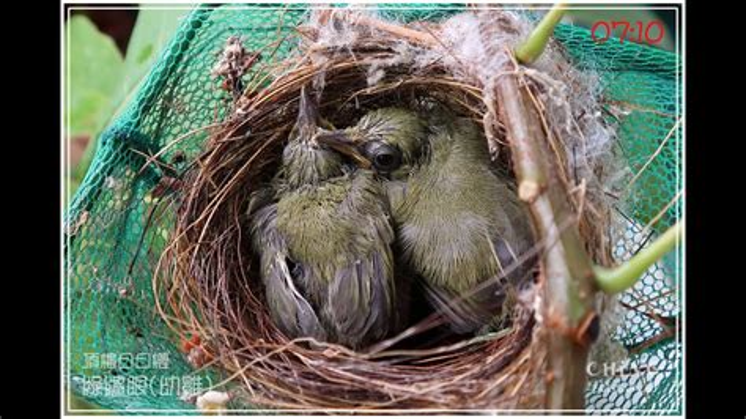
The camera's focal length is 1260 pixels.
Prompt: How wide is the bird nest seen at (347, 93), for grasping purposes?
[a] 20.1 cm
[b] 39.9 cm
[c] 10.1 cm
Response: [c]

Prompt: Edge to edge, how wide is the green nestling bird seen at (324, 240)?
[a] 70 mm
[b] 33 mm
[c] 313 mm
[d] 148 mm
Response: [b]

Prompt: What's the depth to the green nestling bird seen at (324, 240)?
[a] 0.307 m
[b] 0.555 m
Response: [a]

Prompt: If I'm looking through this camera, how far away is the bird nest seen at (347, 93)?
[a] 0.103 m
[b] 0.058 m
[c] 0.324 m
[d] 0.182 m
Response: [c]

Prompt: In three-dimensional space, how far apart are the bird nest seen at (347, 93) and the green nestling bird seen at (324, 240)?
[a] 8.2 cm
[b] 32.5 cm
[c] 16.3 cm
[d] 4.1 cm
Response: [d]

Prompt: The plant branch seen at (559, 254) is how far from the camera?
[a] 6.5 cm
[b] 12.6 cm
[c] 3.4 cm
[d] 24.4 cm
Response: [d]

